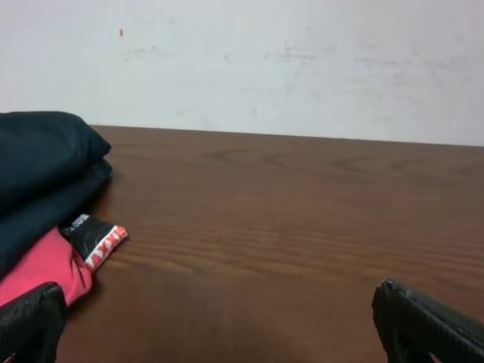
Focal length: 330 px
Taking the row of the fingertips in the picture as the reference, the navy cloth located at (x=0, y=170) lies above it.
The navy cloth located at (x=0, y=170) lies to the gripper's left.
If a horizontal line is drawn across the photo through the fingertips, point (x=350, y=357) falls below it.
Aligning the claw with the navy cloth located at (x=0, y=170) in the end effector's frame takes 17 cm left and 3 cm down.
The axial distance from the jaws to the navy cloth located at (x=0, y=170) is 16 cm.
